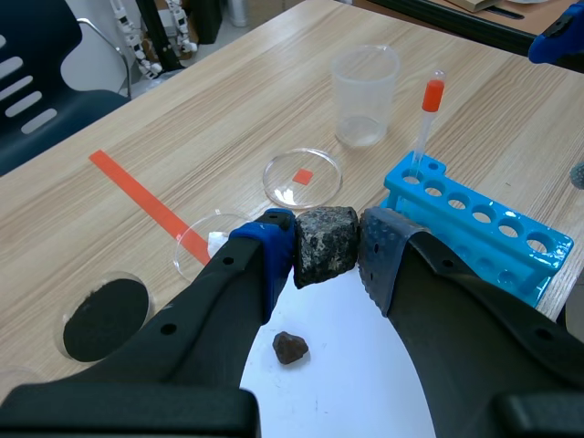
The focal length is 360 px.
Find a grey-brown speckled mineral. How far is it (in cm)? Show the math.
Pixel: (327, 230)
Edge pixels: (326, 207), (326, 279)
Size in pixels = 279 - 207 = 72 px
Actual size ≈ 2.9 cm
Depth = focal length · actual size / size in pixels = 360 · 2.9 / 72 = 14.5 cm
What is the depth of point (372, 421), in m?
0.272
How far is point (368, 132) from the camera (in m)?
0.431
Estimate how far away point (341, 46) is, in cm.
59.3
